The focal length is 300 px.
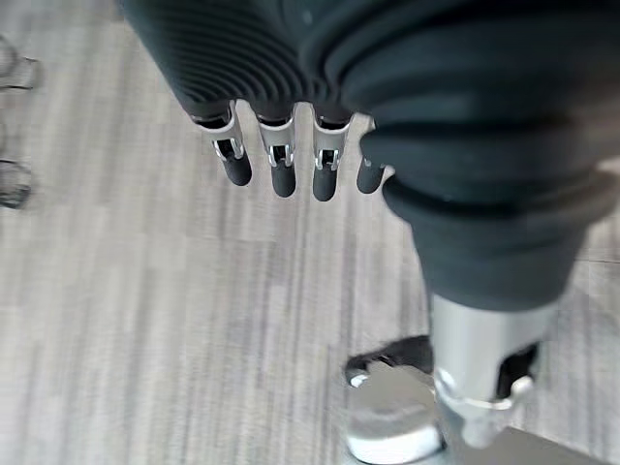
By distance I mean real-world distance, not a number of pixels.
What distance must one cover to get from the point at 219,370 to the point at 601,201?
2.137 feet

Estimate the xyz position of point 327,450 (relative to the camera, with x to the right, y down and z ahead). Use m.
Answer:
(0.020, 0.361, 0.546)

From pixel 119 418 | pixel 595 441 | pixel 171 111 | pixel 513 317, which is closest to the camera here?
pixel 513 317

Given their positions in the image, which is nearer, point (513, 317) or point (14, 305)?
point (513, 317)

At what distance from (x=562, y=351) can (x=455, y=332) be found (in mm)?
591

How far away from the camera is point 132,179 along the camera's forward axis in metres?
0.703

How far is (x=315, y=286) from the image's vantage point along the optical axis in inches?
23.89

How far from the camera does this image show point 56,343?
649mm

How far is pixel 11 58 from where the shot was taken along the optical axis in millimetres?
823

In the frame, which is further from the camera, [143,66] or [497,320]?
[143,66]

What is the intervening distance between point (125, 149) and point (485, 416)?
85.7 cm

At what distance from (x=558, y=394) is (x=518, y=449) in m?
0.446

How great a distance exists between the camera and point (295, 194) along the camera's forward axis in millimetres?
650

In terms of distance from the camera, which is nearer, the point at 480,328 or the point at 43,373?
the point at 480,328

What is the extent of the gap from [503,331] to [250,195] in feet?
2.104

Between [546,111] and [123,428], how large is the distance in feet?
2.593

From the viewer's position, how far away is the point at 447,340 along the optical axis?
2.97 inches

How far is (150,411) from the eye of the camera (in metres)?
0.603

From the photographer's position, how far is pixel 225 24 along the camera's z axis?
5.9 cm

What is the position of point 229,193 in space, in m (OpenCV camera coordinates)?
(-0.193, -0.125, 0.671)

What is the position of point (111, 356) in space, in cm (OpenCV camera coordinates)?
(-42.4, 22.0, 63.1)

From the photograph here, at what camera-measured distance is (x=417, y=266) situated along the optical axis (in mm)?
576

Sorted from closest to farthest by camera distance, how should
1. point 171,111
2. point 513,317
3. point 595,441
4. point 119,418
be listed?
point 513,317 → point 595,441 → point 119,418 → point 171,111
